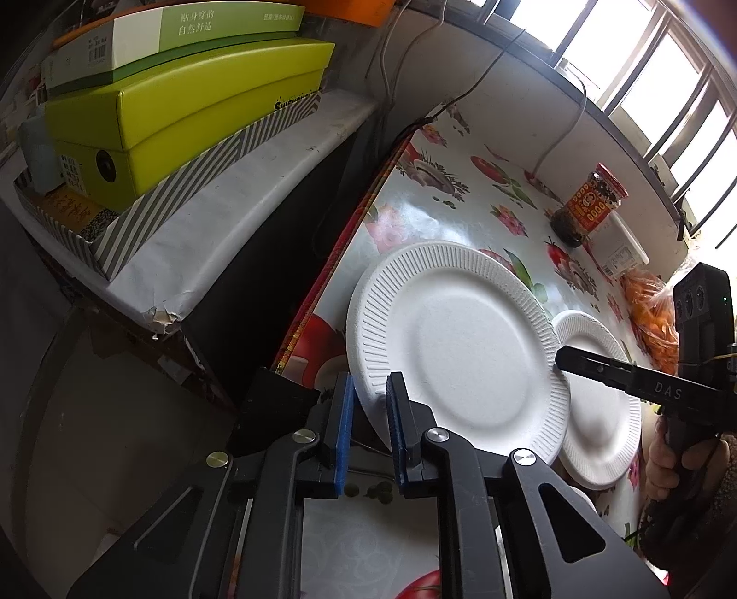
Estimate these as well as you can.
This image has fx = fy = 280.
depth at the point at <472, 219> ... 27 centimeters
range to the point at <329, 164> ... 35 centimeters
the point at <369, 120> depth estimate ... 43 centimeters
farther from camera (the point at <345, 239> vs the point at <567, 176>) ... the point at <567, 176>
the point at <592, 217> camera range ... 30 centimeters
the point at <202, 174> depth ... 17 centimeters
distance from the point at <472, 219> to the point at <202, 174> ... 25 centimeters
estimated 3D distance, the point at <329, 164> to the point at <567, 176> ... 45 centimeters
